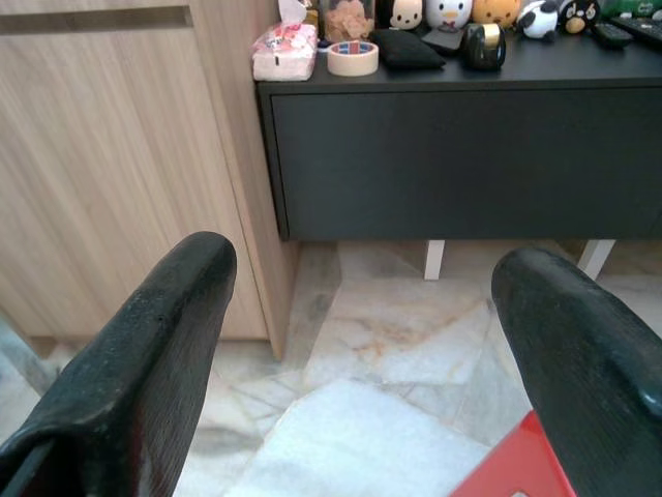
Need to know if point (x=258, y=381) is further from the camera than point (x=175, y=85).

yep

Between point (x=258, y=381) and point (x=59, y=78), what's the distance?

26.7 inches

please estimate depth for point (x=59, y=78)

21.4 inches

